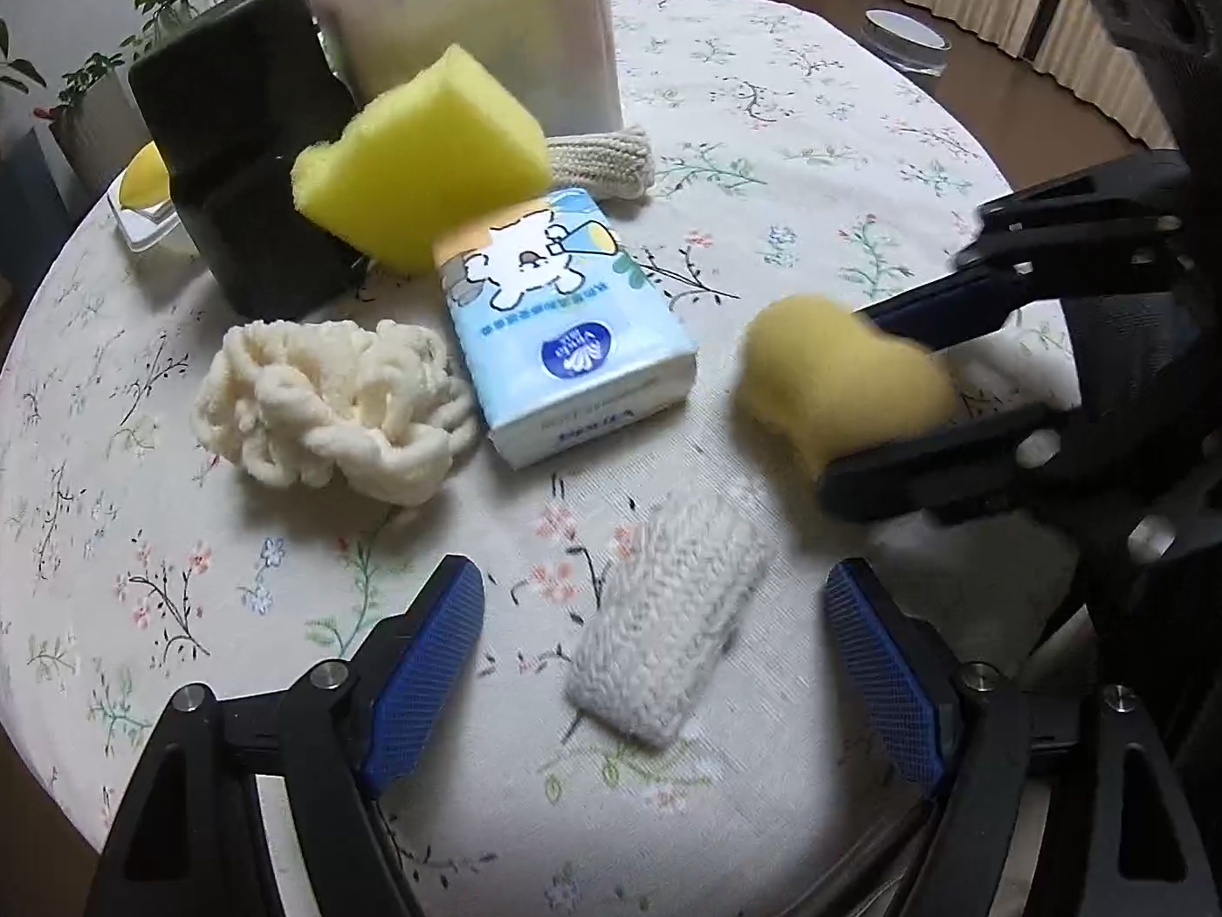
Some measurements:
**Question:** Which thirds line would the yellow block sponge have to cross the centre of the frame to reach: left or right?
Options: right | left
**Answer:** right

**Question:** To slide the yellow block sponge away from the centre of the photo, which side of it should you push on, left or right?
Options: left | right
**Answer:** right

